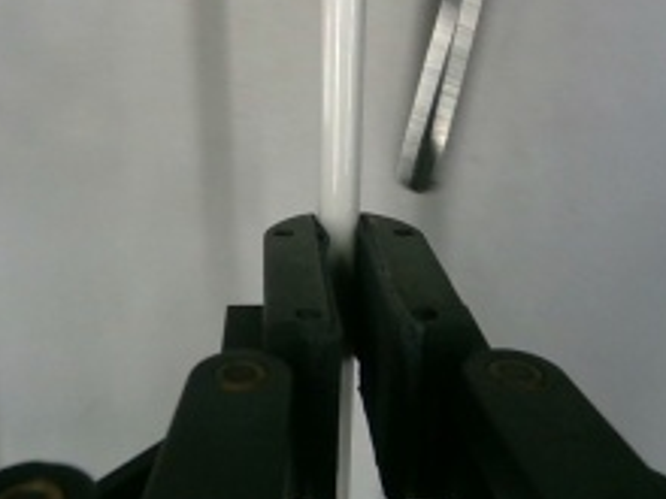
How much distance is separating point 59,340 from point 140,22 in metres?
0.083

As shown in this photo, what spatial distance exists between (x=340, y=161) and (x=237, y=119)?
7.1 centimetres

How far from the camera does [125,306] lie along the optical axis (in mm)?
163

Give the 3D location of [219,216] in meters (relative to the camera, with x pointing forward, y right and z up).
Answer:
(0.160, -0.028, 0.008)

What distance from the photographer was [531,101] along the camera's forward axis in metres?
0.153

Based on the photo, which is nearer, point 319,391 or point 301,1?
point 319,391

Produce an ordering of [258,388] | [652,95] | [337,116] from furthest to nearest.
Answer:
[652,95]
[337,116]
[258,388]

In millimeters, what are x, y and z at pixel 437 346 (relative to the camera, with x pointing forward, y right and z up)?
(72, 11, -10)

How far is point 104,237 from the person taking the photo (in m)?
0.162

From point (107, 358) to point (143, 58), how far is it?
0.076m

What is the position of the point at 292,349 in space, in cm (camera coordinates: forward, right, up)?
(7.2, -0.5, -1.1)

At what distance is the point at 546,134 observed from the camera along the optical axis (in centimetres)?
15.4

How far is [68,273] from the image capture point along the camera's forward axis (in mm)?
163

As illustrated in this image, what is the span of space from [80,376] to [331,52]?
0.115 m

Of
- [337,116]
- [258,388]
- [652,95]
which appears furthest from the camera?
[652,95]

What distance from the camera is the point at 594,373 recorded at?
0.158 m

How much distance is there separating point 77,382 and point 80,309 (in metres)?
0.019

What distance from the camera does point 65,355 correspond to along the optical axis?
16.6cm

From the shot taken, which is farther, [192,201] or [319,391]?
[192,201]

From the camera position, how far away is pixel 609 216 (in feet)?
0.508

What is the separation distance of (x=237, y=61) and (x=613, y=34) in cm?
8.6

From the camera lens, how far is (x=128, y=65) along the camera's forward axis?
0.158 m

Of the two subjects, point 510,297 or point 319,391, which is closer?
point 319,391
